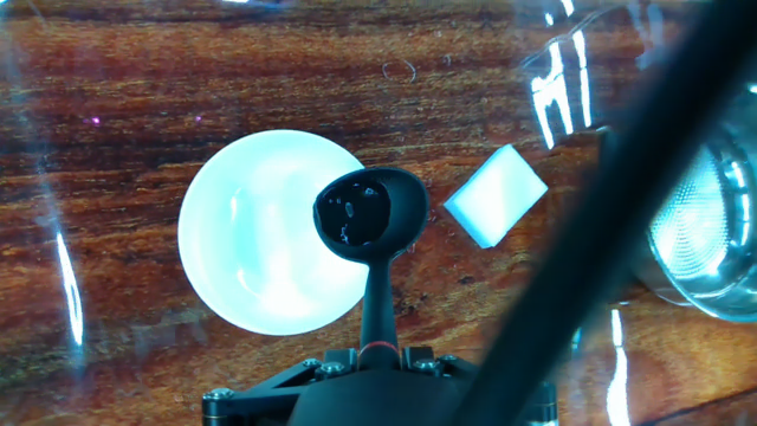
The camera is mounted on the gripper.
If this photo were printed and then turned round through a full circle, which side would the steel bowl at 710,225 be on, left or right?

right

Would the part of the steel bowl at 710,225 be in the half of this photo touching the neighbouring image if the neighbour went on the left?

no

